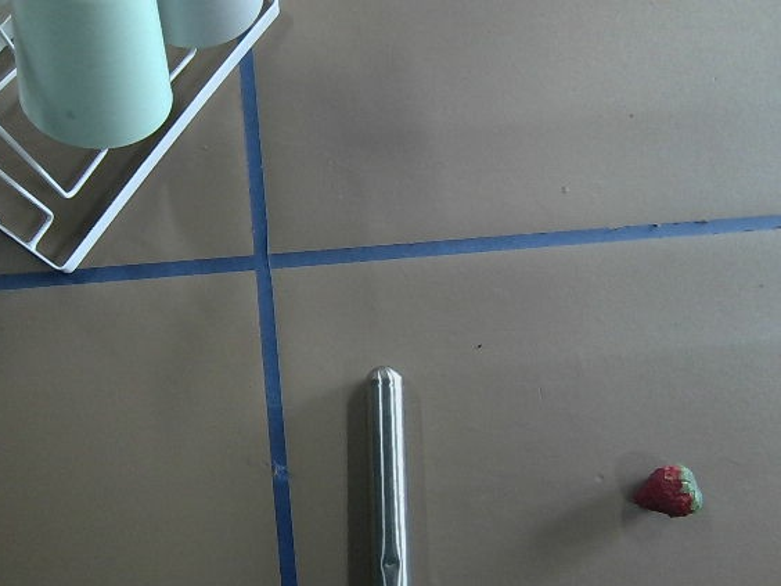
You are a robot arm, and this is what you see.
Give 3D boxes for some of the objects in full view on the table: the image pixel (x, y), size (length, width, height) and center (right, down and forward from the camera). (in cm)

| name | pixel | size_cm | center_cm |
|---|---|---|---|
| red strawberry | [673, 491] | [2.9, 2.8, 2.9] | [17.2, 12.2, 40.8] |

